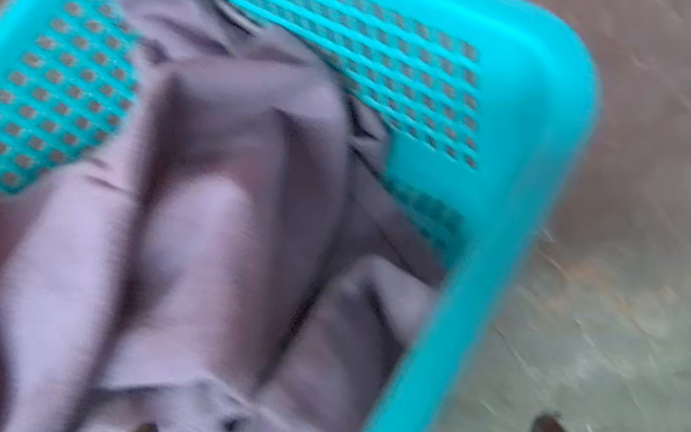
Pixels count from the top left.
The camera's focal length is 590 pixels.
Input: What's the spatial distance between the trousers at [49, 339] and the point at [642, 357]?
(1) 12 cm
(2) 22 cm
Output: (2)
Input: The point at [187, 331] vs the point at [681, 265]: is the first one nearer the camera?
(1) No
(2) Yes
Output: (2)
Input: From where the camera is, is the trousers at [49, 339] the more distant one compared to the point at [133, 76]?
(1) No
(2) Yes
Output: (1)
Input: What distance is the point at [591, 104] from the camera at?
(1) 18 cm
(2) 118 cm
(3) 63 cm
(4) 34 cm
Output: (1)
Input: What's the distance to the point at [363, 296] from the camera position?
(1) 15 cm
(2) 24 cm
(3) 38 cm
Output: (2)
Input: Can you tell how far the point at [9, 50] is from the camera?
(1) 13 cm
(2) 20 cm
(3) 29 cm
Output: (3)
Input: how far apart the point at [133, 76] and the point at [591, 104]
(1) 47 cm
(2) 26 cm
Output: (2)
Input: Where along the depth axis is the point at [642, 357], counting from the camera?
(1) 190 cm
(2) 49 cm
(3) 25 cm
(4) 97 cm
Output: (3)
